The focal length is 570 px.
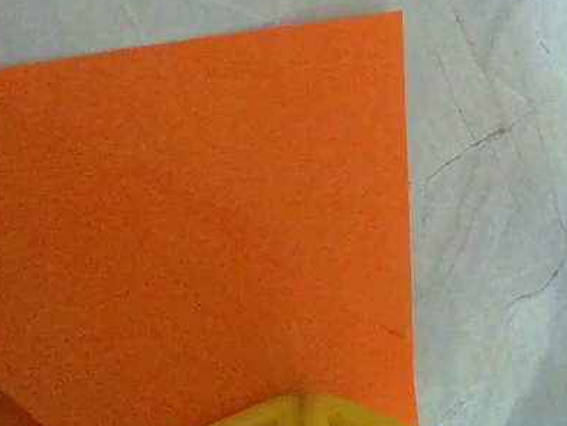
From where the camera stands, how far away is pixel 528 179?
0.430ft

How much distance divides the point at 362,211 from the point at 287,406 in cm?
3.2

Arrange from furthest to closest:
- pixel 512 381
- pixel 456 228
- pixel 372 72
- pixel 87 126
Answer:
pixel 512 381 → pixel 456 228 → pixel 372 72 → pixel 87 126

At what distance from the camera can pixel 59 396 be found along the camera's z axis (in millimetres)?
66

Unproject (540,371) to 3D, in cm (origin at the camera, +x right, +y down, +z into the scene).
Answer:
(7.3, 4.5, 15.8)

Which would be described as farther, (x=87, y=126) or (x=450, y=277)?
(x=450, y=277)

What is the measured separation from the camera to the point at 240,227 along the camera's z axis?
3.03 inches

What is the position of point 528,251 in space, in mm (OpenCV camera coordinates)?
(61, 10, 138)

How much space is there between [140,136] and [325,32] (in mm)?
32

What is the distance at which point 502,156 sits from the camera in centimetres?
12.2

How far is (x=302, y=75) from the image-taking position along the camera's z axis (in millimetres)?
79

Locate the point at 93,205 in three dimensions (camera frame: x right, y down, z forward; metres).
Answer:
(-0.021, -0.001, 0.064)

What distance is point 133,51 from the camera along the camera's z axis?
6.4cm

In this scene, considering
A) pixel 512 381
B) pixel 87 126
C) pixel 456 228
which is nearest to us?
pixel 87 126

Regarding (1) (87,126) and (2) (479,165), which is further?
(2) (479,165)

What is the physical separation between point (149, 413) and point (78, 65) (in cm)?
4.4

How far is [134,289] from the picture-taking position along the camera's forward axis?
69 mm

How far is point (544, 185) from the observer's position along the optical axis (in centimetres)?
13.7

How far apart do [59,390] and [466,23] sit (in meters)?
0.090

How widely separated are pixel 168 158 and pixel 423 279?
6.2cm

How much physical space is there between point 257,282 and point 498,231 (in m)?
0.070

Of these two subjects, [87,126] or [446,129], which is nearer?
[87,126]

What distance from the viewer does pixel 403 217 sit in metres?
0.100
